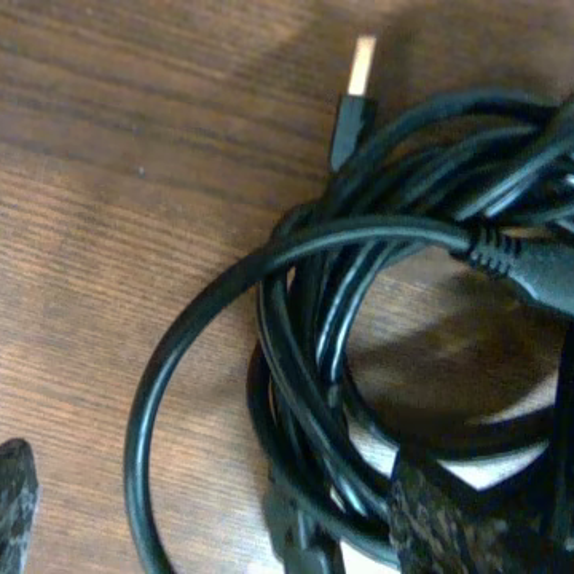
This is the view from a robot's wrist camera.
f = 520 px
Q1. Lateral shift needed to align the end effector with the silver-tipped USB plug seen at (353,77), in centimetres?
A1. 3.5 centimetres to the right

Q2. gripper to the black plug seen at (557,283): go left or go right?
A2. right

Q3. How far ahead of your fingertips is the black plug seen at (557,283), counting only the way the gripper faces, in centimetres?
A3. about 3.3 centimetres

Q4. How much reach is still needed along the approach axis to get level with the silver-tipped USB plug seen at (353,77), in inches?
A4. about 3.0 inches

